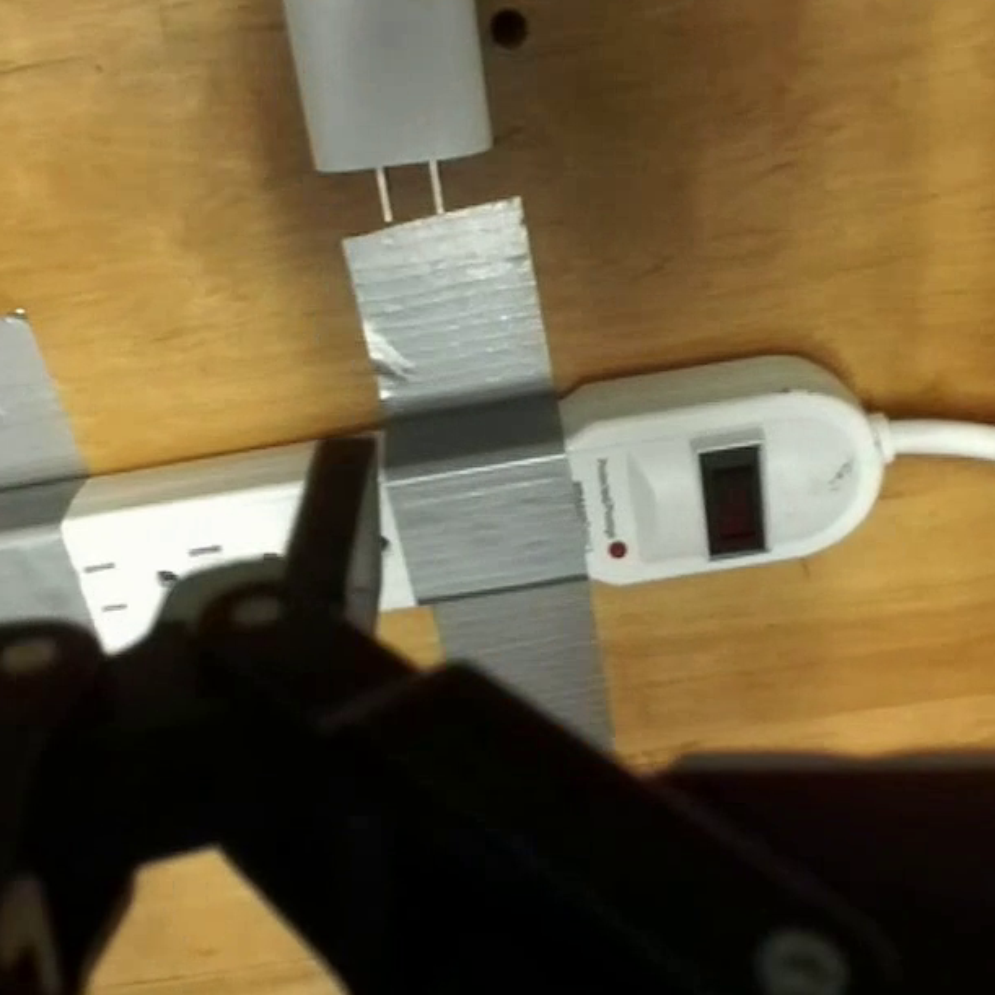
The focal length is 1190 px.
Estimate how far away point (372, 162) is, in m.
0.264
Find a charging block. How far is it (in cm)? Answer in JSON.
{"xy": [390, 65], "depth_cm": 25.6}
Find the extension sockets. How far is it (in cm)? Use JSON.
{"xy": [184, 523], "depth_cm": 30.7}
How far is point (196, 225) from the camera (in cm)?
30.0
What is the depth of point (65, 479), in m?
0.331
